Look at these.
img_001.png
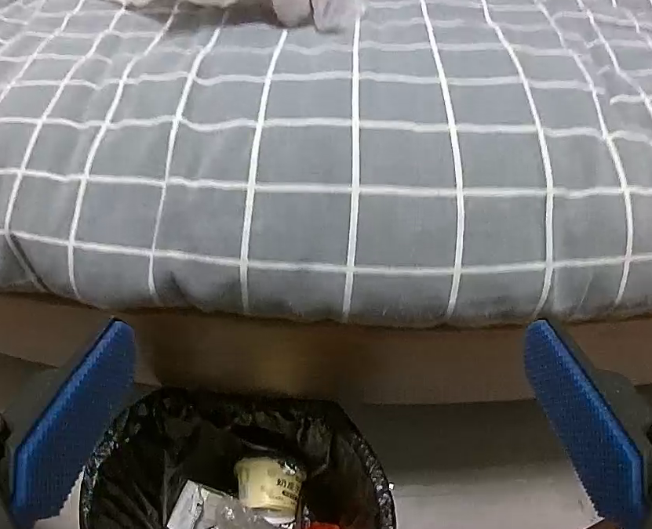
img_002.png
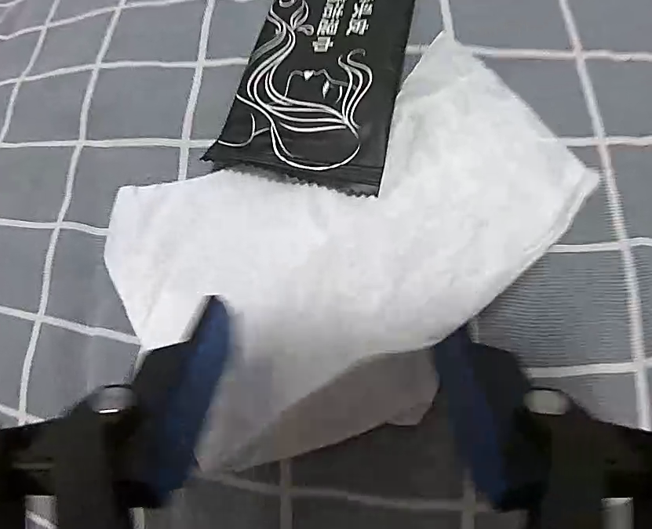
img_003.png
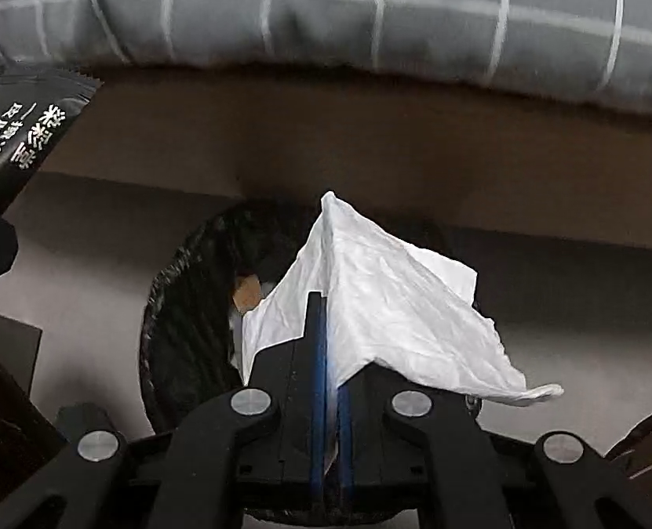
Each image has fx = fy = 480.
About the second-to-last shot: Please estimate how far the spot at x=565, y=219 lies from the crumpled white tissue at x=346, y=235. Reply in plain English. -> The vector from the spot at x=565, y=219 to the crumpled white tissue at x=346, y=235 has a length of 6.6 cm.
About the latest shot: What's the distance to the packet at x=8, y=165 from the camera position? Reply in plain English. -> The camera depth at the packet at x=8, y=165 is 11.8 cm.
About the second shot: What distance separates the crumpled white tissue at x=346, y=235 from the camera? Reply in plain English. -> The depth of the crumpled white tissue at x=346, y=235 is 14.3 cm.
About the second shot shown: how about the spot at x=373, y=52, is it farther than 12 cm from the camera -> Yes.
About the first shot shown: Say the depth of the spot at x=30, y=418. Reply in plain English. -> The depth of the spot at x=30, y=418 is 7.3 cm.
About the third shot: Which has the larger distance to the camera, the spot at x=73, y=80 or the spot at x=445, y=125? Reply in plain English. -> As for the spot at x=73, y=80 and the spot at x=445, y=125, the farther away is the spot at x=445, y=125.
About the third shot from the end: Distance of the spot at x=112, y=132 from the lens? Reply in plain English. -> The spot at x=112, y=132 lies at roughly 24.7 cm from the camera.
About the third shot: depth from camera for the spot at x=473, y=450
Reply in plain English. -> Seen from the camera, the spot at x=473, y=450 lies at a depth of 7.1 cm.
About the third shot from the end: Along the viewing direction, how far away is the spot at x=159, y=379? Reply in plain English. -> Seen from the camera, the spot at x=159, y=379 lies at a depth of 43.0 cm.
